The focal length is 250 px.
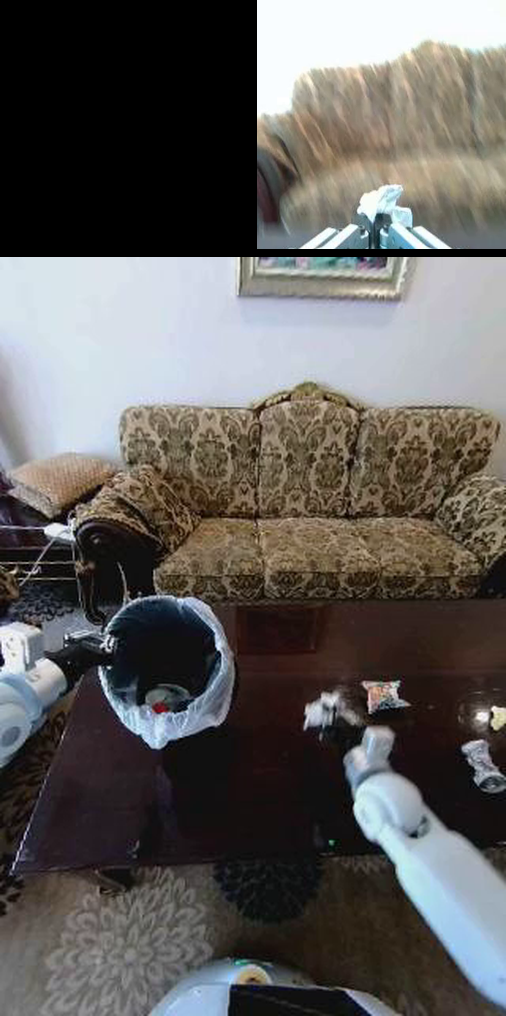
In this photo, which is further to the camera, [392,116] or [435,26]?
[435,26]

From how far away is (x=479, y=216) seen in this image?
90.1 centimetres

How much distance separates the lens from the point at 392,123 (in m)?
1.507

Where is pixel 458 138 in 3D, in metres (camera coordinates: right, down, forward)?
(0.424, 0.057, 1.460)

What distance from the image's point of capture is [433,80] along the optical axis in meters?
1.506

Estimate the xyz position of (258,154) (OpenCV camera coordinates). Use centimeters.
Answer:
(-55.5, 9.9, 107.2)

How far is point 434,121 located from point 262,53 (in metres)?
1.312

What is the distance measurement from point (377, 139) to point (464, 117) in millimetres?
501

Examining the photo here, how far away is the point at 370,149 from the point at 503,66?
0.813m

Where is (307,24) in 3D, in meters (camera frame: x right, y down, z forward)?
(-0.543, -0.545, 1.791)

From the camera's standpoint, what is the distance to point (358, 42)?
1.768 metres

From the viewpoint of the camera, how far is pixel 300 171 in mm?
1159

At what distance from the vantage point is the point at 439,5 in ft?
5.667

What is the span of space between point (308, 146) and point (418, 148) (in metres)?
0.620

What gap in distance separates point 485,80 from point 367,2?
2.812 feet

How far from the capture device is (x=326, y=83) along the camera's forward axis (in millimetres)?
1563

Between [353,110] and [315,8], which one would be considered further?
[315,8]

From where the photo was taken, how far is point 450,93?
4.888 feet

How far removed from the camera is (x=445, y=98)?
1.489m

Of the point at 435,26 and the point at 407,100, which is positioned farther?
the point at 435,26

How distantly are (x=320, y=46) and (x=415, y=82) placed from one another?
72.8cm
